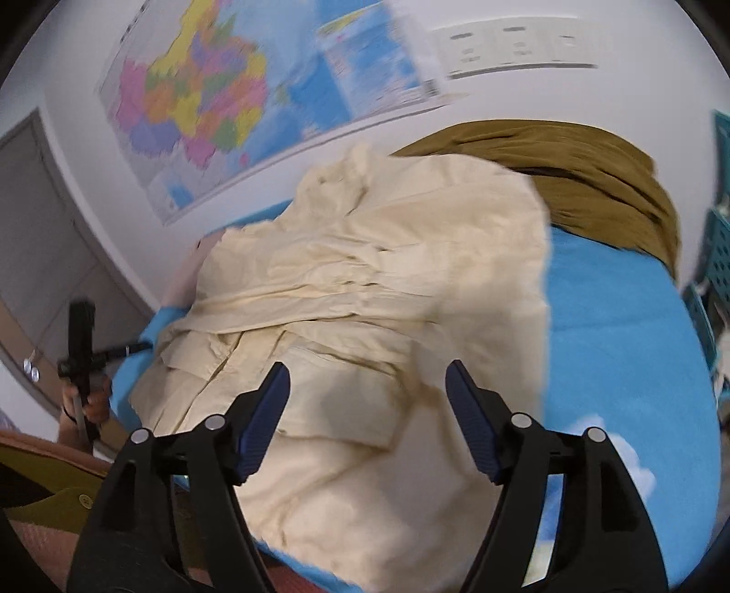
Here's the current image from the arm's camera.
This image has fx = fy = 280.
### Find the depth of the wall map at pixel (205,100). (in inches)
16.5 in

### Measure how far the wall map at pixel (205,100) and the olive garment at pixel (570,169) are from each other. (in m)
0.672 m

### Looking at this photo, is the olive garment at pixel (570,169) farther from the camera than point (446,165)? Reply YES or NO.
NO

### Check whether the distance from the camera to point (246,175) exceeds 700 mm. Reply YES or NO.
NO

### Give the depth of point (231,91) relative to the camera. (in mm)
400 mm

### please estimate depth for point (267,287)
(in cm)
31.8 cm

